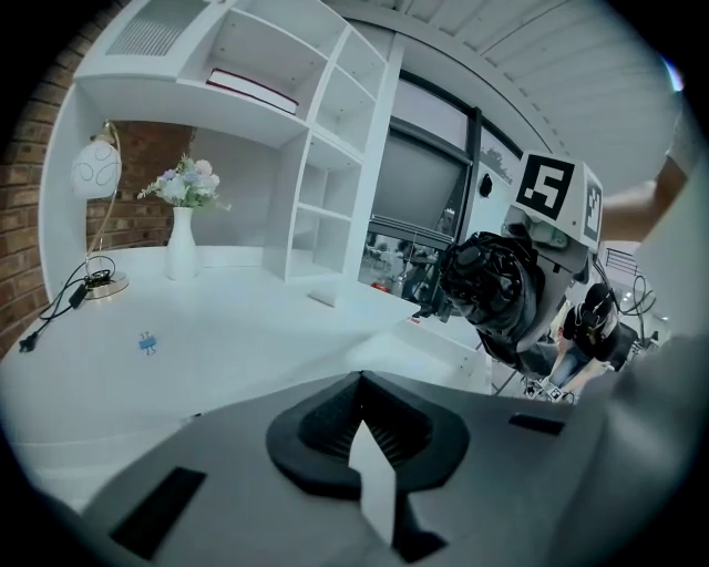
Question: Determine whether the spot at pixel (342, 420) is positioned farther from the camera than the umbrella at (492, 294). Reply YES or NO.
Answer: NO

